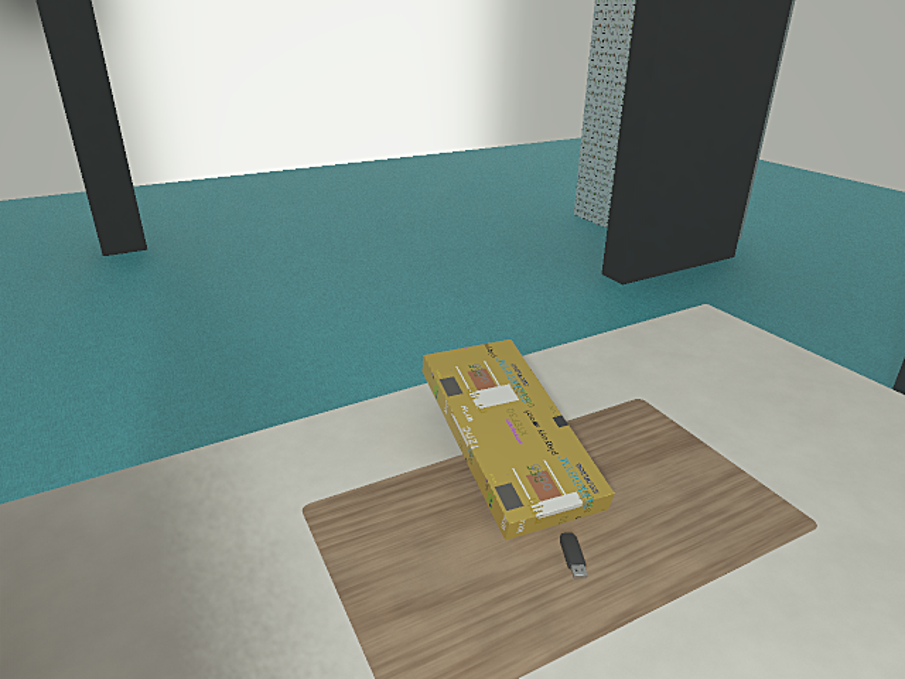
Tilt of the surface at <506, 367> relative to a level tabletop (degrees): 13
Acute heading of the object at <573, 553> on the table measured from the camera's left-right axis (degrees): 85
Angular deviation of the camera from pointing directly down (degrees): 62
